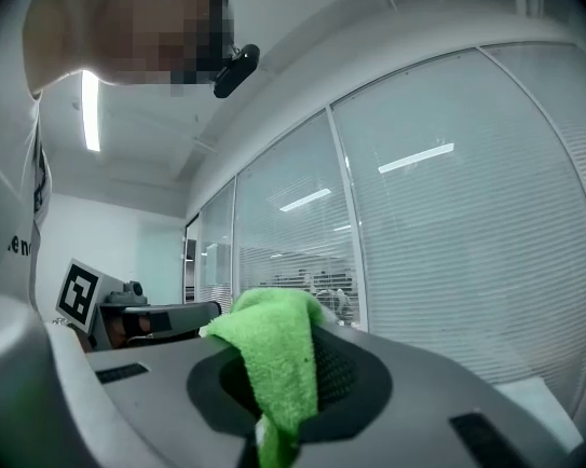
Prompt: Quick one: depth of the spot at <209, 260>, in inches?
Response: roughly 69.1 in

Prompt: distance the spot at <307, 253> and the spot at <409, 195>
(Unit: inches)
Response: roughly 22.6 in

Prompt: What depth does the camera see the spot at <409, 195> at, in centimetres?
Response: roughly 58.5 cm

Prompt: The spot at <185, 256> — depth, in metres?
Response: roughly 2.738 m

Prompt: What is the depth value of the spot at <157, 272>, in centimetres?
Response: roughly 233.4 cm

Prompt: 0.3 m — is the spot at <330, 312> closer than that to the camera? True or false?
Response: false

